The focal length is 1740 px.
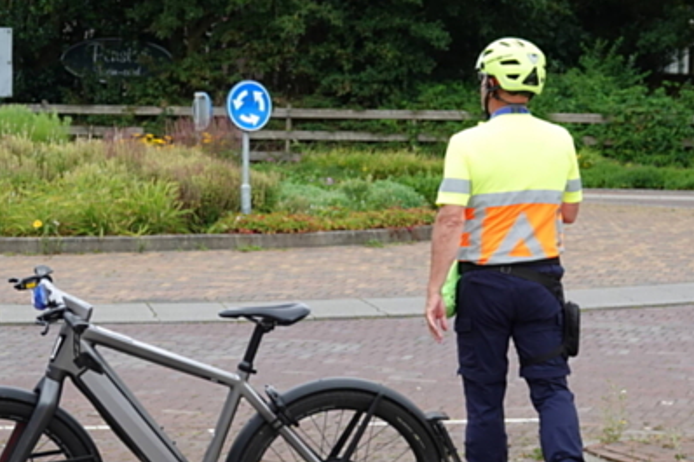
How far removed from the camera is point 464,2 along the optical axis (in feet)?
119

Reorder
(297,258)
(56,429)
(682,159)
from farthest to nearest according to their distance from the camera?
(682,159) > (297,258) > (56,429)

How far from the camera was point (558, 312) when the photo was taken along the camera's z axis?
6141mm

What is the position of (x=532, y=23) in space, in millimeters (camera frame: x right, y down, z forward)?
(3972, -4439, 37593)

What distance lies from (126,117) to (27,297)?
70.5 ft

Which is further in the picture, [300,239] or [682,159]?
[682,159]

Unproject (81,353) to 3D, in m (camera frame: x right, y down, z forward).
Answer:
(-0.81, 0.37, 5.31)

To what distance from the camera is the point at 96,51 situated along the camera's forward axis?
36506 millimetres

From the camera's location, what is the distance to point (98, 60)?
36.5 meters

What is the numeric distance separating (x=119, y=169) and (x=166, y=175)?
632 millimetres

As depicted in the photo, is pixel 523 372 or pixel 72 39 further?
pixel 72 39

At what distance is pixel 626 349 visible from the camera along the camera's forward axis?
1127cm

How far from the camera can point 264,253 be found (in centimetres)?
1700

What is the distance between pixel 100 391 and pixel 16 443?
0.99 ft

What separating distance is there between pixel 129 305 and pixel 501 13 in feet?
83.1

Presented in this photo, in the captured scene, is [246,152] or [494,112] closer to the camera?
[494,112]

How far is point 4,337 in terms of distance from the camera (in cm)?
1169

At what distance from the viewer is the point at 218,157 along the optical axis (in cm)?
2218

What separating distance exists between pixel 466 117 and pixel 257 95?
53.2ft

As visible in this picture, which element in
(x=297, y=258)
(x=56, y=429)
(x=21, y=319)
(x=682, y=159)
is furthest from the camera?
(x=682, y=159)

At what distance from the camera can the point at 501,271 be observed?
20.0 ft

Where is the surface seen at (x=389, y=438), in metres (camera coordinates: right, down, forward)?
(0.14, 0.67, 5.63)

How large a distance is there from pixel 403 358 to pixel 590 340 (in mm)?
1527
